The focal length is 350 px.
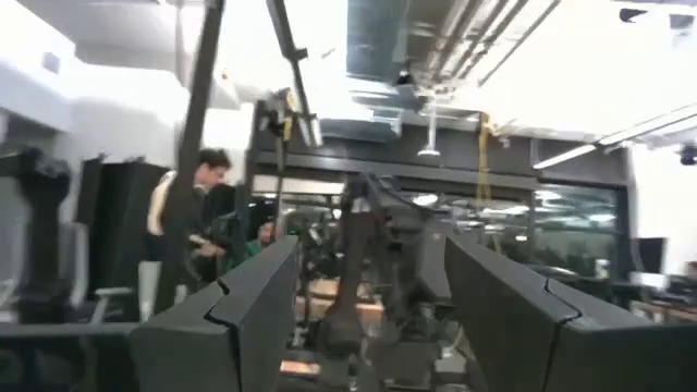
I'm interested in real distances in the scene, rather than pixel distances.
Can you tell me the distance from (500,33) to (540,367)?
3.442m

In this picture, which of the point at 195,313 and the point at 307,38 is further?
the point at 307,38

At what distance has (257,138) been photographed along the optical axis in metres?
2.314

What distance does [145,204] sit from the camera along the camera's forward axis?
322.5 cm

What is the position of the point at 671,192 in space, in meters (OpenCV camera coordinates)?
(3.758, -0.022, 4.042)

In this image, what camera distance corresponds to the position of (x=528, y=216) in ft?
15.780

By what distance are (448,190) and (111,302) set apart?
4002 millimetres

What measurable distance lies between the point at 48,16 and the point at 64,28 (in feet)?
0.577

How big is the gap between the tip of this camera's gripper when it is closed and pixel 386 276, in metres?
0.299

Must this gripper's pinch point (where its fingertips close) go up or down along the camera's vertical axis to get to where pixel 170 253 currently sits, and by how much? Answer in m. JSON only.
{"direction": "down", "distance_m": 0.100}

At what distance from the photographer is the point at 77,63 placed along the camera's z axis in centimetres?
379.6

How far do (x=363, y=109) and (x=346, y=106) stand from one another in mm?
216

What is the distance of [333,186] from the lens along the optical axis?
4.929 m

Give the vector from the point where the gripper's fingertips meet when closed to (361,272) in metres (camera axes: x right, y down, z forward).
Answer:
(0.018, 0.134, 0.579)

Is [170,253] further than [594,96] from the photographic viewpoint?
No

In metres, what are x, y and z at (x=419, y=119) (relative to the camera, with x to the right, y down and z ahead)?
(1.000, -1.021, 4.822)

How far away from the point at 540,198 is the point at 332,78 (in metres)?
3.310

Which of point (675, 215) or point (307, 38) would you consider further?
point (675, 215)

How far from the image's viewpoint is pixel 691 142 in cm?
423.0

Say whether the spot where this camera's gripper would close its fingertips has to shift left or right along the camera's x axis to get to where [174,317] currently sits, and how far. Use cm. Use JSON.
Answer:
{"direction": "left", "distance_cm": 3.9}

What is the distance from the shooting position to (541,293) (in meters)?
0.069

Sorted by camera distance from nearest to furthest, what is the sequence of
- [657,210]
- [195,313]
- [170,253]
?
[195,313]
[170,253]
[657,210]

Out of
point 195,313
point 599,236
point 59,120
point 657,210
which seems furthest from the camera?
point 599,236

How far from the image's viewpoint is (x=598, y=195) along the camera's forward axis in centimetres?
480.2

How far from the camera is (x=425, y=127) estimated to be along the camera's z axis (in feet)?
16.275

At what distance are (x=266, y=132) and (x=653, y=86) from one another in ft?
12.876

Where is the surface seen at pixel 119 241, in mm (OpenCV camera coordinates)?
(-2014, 417, 3110)
